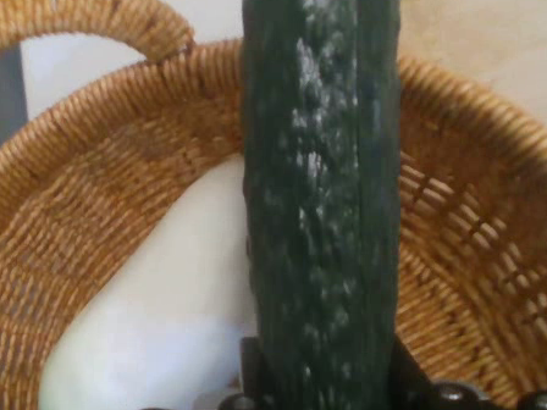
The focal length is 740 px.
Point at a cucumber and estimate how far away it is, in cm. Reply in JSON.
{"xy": [322, 22], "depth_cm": 13.6}
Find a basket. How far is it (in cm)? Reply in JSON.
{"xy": [40, 225], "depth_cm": 29.1}
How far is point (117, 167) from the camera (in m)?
0.288
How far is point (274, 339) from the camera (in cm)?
15.3
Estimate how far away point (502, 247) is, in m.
0.239
